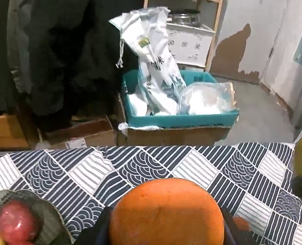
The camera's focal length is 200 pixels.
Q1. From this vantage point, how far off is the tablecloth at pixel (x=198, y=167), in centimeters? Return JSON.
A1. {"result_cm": 37.5}

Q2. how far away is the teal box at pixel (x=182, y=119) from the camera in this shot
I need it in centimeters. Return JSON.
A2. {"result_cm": 54.9}

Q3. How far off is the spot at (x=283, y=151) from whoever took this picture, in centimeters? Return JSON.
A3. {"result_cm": 43.2}

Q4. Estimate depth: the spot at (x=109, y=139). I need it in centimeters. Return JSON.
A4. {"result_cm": 74.6}

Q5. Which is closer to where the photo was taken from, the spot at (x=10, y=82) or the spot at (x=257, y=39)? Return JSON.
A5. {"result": "spot at (x=10, y=82)"}

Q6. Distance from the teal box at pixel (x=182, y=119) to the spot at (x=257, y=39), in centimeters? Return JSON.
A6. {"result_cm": 150.2}

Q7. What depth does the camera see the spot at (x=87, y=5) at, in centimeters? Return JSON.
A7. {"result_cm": 46.0}

